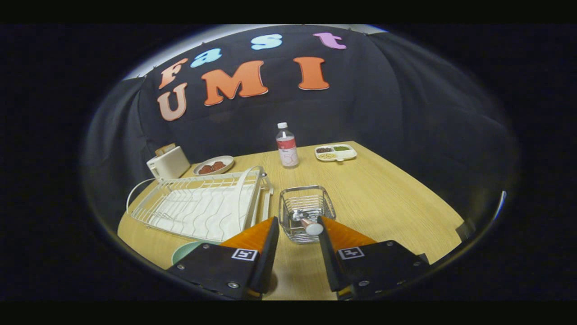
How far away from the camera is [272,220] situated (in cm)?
14.0

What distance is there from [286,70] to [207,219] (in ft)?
2.467

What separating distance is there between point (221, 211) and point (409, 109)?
3.393 feet

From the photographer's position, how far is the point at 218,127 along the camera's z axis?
66.0 centimetres

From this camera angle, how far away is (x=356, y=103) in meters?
0.652

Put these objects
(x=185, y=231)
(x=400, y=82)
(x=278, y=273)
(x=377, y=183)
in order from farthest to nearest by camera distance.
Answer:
(x=400, y=82)
(x=377, y=183)
(x=185, y=231)
(x=278, y=273)

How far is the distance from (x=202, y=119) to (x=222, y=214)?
607 mm

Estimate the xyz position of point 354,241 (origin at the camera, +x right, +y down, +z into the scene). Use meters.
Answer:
(0.046, 0.062, 0.090)

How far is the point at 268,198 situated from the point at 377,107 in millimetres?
750

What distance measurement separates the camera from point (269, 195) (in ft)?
1.242

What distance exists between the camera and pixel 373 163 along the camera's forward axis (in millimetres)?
453

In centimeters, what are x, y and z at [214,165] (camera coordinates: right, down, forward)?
(-34.3, -1.5, 58.9)

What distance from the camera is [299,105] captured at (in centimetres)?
65.1

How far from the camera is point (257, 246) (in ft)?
0.299

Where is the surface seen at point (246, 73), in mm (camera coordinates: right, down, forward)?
(-223, -522, 547)

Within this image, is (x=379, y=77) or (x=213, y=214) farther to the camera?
(x=379, y=77)

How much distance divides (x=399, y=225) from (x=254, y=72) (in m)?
0.837

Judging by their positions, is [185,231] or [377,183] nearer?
[185,231]

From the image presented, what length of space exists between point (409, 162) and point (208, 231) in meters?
1.086

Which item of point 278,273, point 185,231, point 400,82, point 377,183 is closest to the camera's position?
point 278,273

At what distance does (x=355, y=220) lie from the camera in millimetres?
266

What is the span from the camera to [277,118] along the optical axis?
67.1cm
